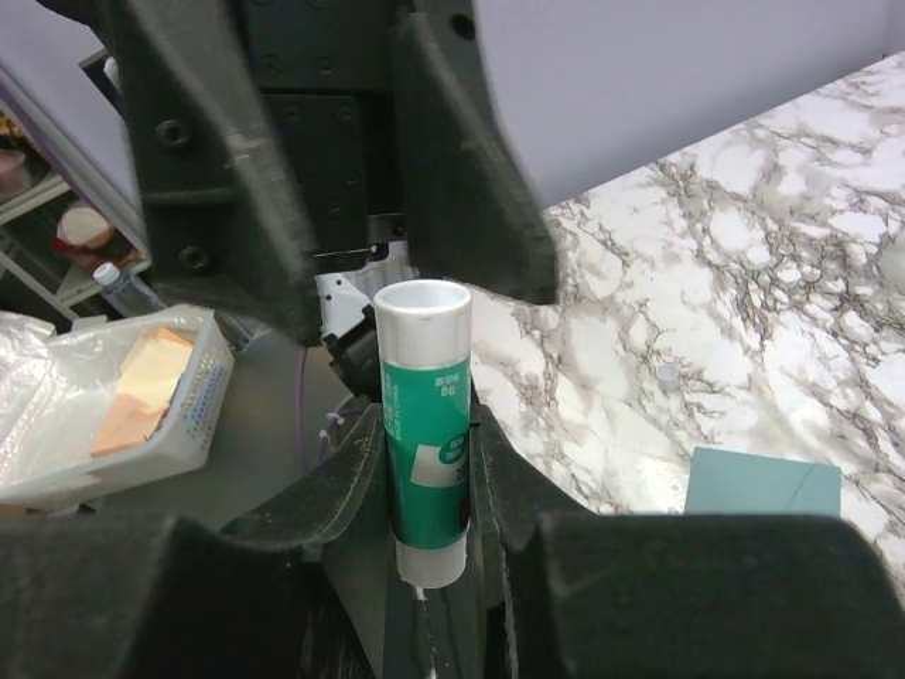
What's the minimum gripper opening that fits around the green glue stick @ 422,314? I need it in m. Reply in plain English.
The breadth of the green glue stick @ 422,314 is about 0.018 m.
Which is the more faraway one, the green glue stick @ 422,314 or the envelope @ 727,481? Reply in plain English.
Between the green glue stick @ 422,314 and the envelope @ 727,481, the object deeper in the scene is the envelope.
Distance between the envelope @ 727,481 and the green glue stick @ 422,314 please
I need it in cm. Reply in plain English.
Straight-line distance, the envelope @ 727,481 to the green glue stick @ 422,314: 45.3 cm.
